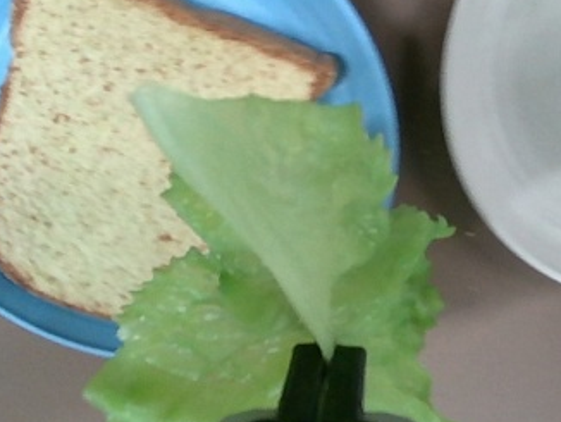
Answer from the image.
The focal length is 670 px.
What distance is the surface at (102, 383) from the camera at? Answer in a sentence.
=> In camera coordinates, the surface at (102, 383) has a depth of 18.1 cm.
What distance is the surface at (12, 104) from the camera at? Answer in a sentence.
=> In camera coordinates, the surface at (12, 104) has a depth of 26.7 cm.
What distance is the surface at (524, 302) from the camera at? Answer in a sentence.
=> In camera coordinates, the surface at (524, 302) has a depth of 30.5 cm.
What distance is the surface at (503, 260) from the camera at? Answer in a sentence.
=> In camera coordinates, the surface at (503, 260) has a depth of 29.6 cm.
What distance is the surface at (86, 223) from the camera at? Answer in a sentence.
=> In camera coordinates, the surface at (86, 223) has a depth of 28.6 cm.
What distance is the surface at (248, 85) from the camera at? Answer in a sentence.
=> In camera coordinates, the surface at (248, 85) has a depth of 24.8 cm.
